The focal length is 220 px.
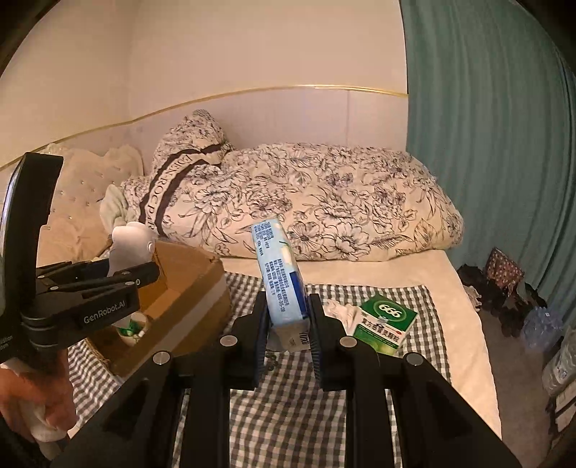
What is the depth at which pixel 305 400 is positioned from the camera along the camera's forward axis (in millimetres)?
288

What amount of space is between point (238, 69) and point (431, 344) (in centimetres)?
154.7

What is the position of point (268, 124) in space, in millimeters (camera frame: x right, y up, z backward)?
(-116, 689, -1178)

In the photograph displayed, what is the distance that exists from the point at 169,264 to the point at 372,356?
0.51 m

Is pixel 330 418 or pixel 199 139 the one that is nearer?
pixel 330 418

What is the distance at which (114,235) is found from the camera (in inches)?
6.43

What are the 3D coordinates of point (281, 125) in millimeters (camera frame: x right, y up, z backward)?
(-34, 670, -1162)

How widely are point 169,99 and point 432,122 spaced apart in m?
1.76

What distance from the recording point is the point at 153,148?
1455mm

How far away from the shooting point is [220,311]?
39.7 centimetres

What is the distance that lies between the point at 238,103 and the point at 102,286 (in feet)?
4.50

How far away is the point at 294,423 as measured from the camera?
0.820 ft

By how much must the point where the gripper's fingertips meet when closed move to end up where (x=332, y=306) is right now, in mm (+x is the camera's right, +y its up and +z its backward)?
(78, -78, -249)

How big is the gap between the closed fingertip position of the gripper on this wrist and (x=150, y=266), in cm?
13.5

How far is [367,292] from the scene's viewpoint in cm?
48.2

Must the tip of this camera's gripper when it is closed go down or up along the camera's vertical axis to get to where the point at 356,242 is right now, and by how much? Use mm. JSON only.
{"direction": "up", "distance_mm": 35}

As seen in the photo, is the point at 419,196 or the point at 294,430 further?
the point at 419,196

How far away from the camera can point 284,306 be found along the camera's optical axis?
10.2 cm

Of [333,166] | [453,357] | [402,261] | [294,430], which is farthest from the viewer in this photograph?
[333,166]

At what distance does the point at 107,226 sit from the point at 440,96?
1.78 m

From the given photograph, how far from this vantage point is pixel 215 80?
1098mm

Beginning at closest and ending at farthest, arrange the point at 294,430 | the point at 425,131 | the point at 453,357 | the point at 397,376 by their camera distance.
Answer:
the point at 397,376
the point at 294,430
the point at 453,357
the point at 425,131

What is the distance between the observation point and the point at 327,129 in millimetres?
1110

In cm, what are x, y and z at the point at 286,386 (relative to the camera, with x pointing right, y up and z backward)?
(-0.2, -23.9, -31.1)

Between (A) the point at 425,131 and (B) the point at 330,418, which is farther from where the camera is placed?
(A) the point at 425,131

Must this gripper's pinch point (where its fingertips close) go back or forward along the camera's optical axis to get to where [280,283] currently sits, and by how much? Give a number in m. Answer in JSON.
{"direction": "back", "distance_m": 0.019}

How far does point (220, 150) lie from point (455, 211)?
104.8cm
